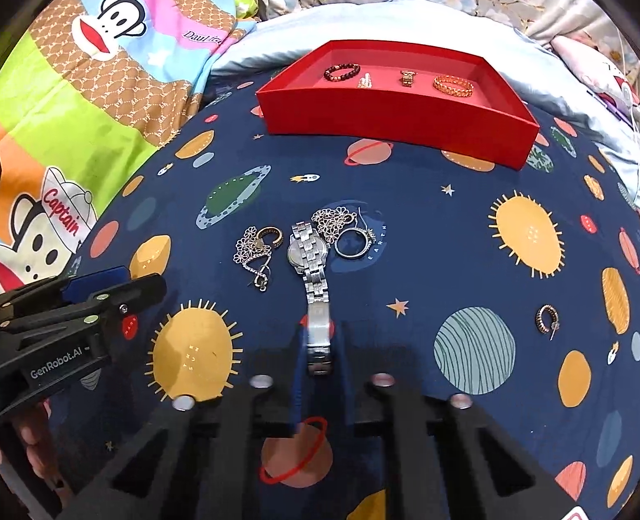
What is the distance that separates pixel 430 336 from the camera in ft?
0.387

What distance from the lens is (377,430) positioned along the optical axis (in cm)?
6.4

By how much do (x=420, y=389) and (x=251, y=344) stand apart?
3.58 inches

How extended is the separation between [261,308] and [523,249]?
0.171 metres

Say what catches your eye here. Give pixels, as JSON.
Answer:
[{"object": "gold ring", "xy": [274, 236]}, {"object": "silver ring", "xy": [354, 243]}]

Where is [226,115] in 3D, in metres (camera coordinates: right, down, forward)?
(-0.125, -0.193, 0.286)

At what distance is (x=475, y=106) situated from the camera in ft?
0.450

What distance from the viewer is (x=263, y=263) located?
0.155 m

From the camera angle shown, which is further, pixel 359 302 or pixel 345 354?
pixel 359 302

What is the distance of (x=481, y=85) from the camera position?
0.252 meters

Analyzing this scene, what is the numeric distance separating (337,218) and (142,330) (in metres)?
0.156

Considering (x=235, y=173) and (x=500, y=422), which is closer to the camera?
(x=500, y=422)

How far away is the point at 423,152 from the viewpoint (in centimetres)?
18.5

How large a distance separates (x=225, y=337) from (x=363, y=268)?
0.088m

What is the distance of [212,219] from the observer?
0.601 ft

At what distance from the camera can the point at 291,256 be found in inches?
5.94

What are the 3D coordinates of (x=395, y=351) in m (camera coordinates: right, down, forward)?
(0.037, 0.046, 0.118)

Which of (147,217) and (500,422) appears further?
(147,217)
